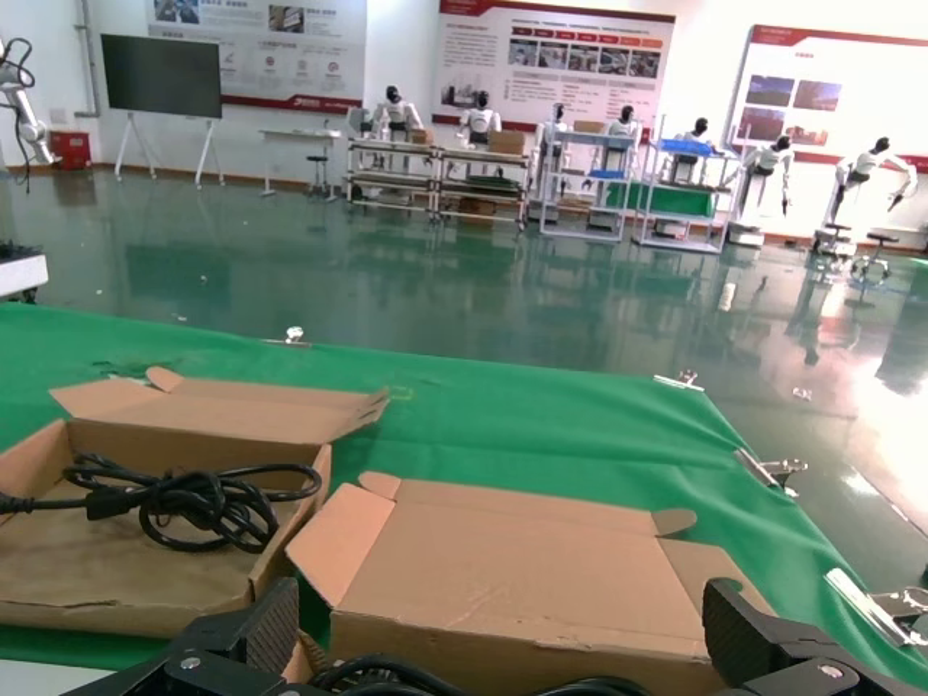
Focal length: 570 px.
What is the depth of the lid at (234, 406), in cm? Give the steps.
Real size ≈ 33.3 cm
Endpoints: (59, 388), (376, 421)
Size in the image = √((376 − 59)² + (421 − 388)²) = 319 px
Distance = focal length × real size ÷ size in the image = 570 × 33.3 ÷ 319 = 59.5 cm
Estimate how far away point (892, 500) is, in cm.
203.5
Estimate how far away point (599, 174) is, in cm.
553.5
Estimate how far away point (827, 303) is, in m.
4.442
